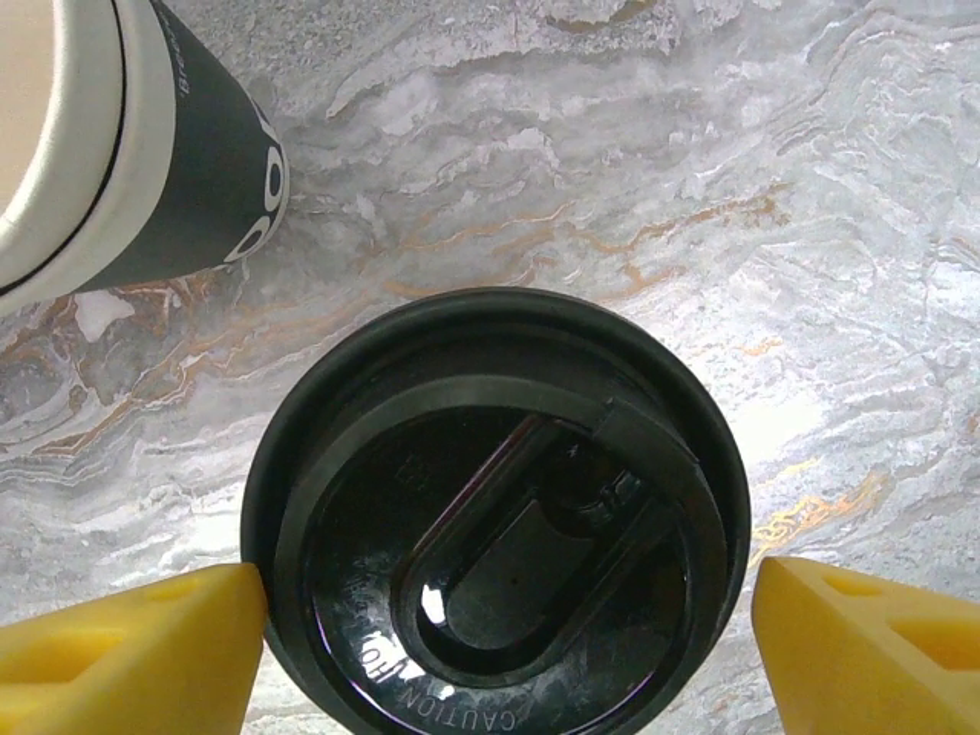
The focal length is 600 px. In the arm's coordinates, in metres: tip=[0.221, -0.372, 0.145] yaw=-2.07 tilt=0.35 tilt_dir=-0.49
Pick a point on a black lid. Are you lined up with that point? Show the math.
Black lid: at (495, 516)
Spot straight below the gripper: (506, 594)
Gap right in the image ~ -0.001 m
Gap up in the image ~ 0.013 m
Image right, in the arm's axes = (cos(yaw), sin(yaw)) = (cos(-2.07), sin(-2.07)) = (-0.479, -0.878)
Image up, in the arm's axes = (-sin(yaw), cos(yaw)) = (0.878, -0.479)
Move = gap right * image right + gap up * image up = -0.001 * (-0.479, -0.878) + 0.013 * (0.878, -0.479) = (0.012, -0.005) m
Goal = tip + move = (0.221, -0.372) + (0.012, -0.005) = (0.233, -0.377) m
Length of the move = sqrt(0.012**2 + (-0.005)**2) = 0.013 m
Lined up (within 0.02 m)? 0.013 < 0.02, so yes
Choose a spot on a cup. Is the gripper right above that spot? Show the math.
Cup: at (144, 169)
Spot straight below the gripper: (506, 594)
Gap right in the image ~ -0.066 m
Gap up in the image ~ 0.070 m
Image right, in the arm's axes = (cos(yaw), sin(yaw)) = (cos(-2.07), sin(-2.07)) = (-0.479, -0.878)
Image up, in the arm's axes = (-sin(yaw), cos(yaw)) = (0.878, -0.479)
Move = gap right * image right + gap up * image up = -0.066 * (-0.479, -0.878) + 0.070 * (0.878, -0.479) = (0.093, 0.024) m
Goal = tip + move = (0.221, -0.372) + (0.093, 0.024) = (0.314, -0.348) m
Length of the move = sqrt(0.093**2 + 0.024**2) = 0.096 m
Lined up (within 0.02 m)? 0.096 >= 0.02, so no
